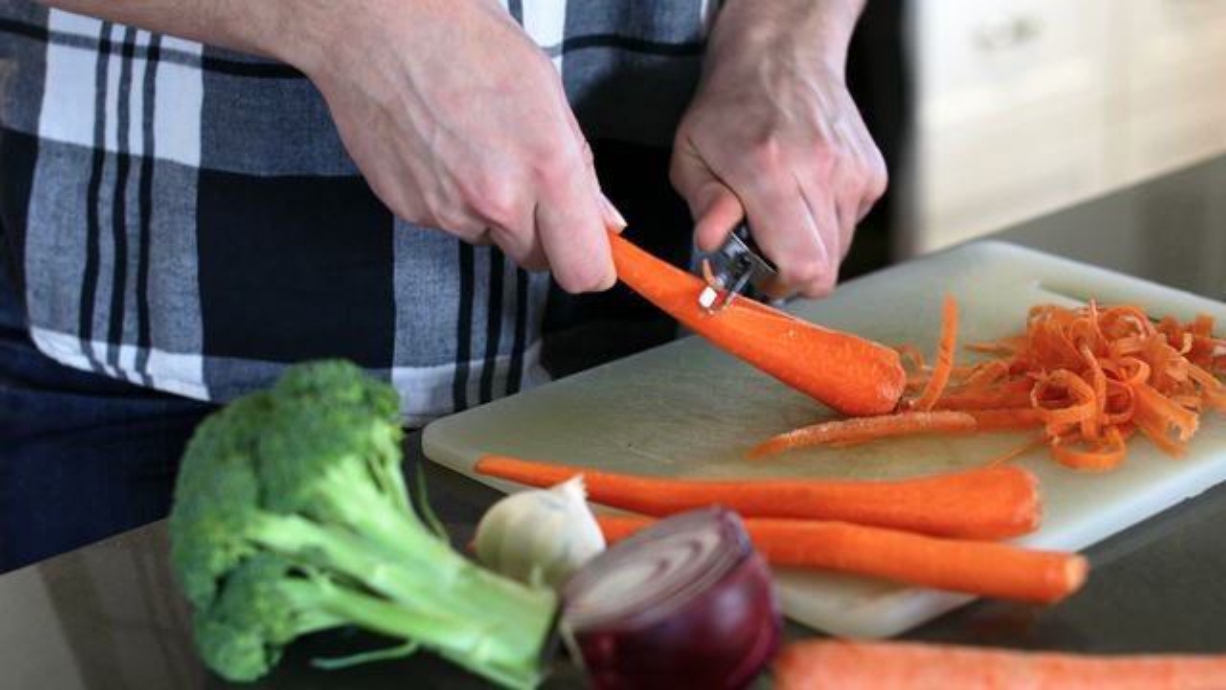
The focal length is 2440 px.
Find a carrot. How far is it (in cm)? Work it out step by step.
Position in the image: (817, 499)
Endpoints: (476, 468), (1039, 510)
Size in pixels = √((1039 − 476)² + (510 − 468)²) = 565 px
Actual size ≈ 19.8 cm
Depth = focal length × actual size ÷ size in pixels = 2440 × 19.8 ÷ 565 = 85.5 cm
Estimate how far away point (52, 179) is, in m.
1.065
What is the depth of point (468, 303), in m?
1.070
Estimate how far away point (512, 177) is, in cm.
95.7
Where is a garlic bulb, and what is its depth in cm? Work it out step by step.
Position in the image: (539, 533)
Endpoints: (477, 549), (594, 520)
Size in pixels = √((594 − 477)² + (549 − 520)²) = 121 px
Actual size ≈ 4.0 cm
Depth = focal length × actual size ÷ size in pixels = 2440 × 4.0 ÷ 121 = 80.7 cm
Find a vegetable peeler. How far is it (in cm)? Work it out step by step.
Position in the image: (734, 271)
Endpoints: (703, 307), (755, 244)
Size in pixels = √((755 − 703)² + (307 − 244)²) = 82 px
Actual size ≈ 3.4 cm
Depth = focal length × actual size ÷ size in pixels = 2440 × 3.4 ÷ 82 = 101.2 cm
